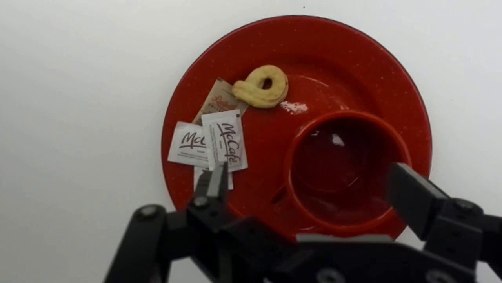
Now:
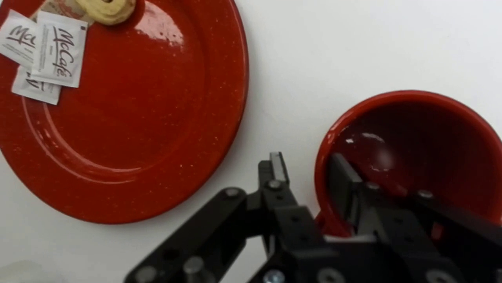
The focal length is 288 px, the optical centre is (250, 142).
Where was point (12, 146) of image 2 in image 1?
hidden
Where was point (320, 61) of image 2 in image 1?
out of view
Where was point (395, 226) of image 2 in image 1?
on the gripper
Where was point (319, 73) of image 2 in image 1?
out of view
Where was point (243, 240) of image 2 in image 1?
on the gripper
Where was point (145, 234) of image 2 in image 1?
out of view
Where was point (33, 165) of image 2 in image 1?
hidden
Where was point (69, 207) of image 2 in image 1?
out of view
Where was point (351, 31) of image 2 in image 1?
out of view
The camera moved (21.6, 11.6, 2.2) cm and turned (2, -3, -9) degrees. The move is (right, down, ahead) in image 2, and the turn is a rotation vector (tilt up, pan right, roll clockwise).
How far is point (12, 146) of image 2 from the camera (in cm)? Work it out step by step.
In image 1: hidden, so can't triangulate
Depth by eye ≈ 27.5 cm
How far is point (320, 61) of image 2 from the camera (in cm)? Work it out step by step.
In image 1: out of view, so can't triangulate
Depth by eye ≈ 24.2 cm
